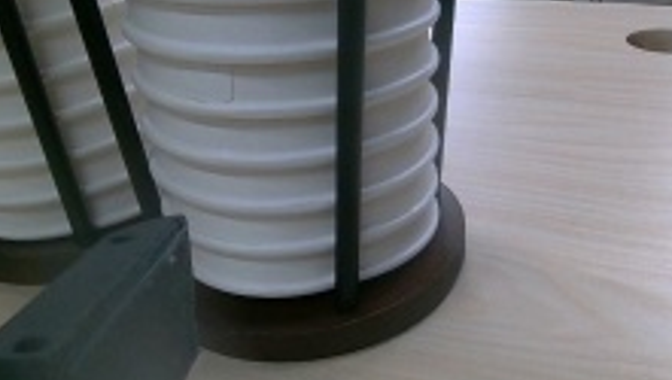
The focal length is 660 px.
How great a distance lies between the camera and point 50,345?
69mm

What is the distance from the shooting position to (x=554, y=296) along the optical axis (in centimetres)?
20.0

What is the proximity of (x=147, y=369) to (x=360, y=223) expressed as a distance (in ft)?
0.316

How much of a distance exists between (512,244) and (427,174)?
50mm

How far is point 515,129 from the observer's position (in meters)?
0.305

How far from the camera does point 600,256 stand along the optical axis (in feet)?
0.703

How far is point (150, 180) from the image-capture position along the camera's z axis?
0.669 feet

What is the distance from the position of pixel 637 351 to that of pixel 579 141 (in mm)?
134

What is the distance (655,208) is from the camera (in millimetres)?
236

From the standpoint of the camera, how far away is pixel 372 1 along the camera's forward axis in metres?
0.157

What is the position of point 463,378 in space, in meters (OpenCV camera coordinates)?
(0.035, 0.051, 0.175)

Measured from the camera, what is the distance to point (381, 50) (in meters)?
0.165

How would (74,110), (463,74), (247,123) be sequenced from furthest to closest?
(463,74), (74,110), (247,123)

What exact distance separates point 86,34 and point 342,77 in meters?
0.075

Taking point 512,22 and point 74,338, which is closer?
point 74,338

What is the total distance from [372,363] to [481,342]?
0.032 meters

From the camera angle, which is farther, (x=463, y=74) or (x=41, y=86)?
(x=463, y=74)

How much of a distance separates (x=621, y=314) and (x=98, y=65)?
0.165 meters

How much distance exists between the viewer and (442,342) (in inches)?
7.40

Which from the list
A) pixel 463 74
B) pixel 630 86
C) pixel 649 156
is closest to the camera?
pixel 649 156

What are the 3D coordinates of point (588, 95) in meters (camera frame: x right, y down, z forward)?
(0.130, -0.048, 0.330)

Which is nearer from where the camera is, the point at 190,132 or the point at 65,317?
the point at 65,317

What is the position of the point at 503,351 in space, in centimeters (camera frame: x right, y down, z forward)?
(4.7, 4.5, 18.2)
